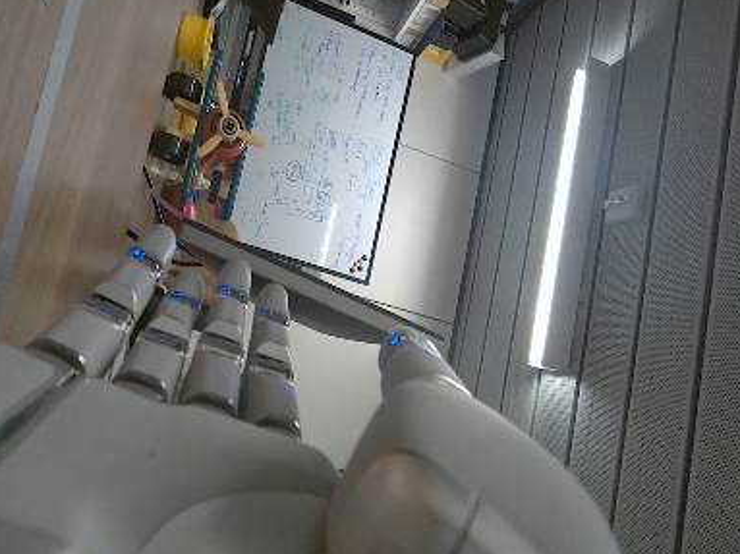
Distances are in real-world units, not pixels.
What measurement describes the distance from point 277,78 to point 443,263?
4.174 ft

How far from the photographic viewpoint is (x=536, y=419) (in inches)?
75.50

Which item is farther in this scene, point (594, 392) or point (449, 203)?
point (449, 203)

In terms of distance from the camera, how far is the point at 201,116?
659mm

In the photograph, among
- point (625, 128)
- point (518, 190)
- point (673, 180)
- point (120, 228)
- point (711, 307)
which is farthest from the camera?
point (518, 190)

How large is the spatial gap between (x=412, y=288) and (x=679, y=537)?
54.93 inches

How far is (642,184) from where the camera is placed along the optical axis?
1816mm

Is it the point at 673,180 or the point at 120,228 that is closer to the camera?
the point at 120,228

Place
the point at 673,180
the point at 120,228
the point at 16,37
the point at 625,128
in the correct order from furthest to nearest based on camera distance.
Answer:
the point at 625,128 > the point at 673,180 > the point at 120,228 > the point at 16,37

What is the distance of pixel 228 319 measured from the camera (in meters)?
0.136

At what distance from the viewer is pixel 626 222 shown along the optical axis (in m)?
1.824

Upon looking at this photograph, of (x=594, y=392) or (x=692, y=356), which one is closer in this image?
(x=692, y=356)

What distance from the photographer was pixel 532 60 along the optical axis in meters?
2.631

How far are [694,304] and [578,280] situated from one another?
43.0cm

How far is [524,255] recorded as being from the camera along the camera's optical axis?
7.387 ft

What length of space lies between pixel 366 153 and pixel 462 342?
3.528 ft

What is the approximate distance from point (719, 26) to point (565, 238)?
29.97 inches

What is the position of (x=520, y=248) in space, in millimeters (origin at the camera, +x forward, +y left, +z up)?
(2303, -716, 125)

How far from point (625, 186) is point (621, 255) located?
0.262m

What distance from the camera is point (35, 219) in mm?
213

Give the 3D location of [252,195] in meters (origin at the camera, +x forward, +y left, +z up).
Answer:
(1.967, 0.562, 0.352)

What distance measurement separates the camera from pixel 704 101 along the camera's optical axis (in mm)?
1700

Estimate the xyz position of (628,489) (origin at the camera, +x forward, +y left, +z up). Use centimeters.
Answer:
(152.5, -81.1, -63.8)
